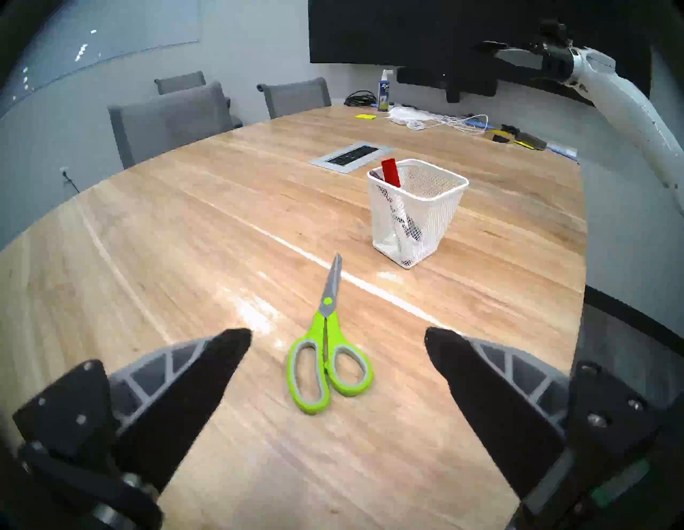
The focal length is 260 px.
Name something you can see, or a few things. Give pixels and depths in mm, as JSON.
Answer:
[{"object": "scissors", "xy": [327, 355], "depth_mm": 248}]

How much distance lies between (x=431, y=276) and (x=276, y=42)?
2.028 metres

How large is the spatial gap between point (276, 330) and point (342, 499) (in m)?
0.162

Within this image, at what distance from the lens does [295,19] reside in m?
1.383

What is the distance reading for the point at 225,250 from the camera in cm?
37.4

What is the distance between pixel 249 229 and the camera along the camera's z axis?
41.5 cm

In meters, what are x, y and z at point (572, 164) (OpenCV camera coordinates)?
(0.799, -0.337, 0.756)

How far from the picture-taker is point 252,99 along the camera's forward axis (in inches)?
78.02

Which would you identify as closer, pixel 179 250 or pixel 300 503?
pixel 300 503

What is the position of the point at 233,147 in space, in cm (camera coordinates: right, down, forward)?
(-32.6, -35.4, 76.1)

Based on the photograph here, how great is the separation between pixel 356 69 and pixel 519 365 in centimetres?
173.1

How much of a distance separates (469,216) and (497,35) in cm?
97.2

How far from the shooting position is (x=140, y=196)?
51.9cm

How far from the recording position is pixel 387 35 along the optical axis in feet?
3.498

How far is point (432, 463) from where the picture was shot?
179 millimetres

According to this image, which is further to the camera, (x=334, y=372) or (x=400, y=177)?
(x=400, y=177)

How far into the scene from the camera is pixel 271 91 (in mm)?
1068

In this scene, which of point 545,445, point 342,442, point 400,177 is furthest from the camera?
point 400,177
